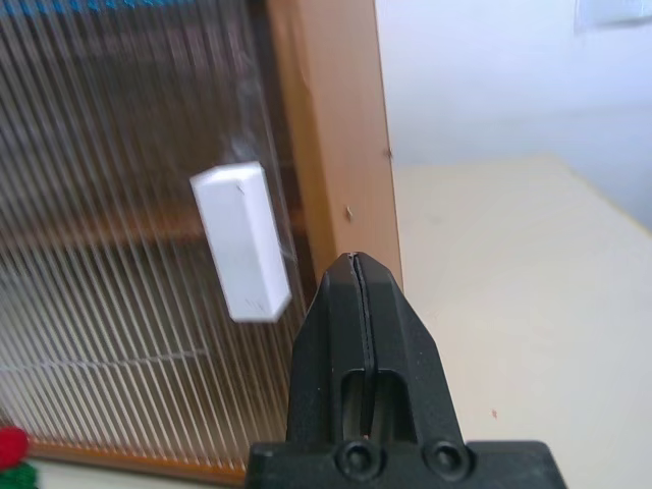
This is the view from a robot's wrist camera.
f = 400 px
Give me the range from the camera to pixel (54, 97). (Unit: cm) The depth is 14.3 cm.
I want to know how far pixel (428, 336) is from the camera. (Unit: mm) Looks like 72 mm.
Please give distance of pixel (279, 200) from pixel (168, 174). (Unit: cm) I'd say 4.3 cm.
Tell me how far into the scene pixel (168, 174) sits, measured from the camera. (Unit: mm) 144 mm from the camera.
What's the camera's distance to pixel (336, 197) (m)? It's about 0.142 m away.
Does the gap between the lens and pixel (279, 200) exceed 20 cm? Nope.
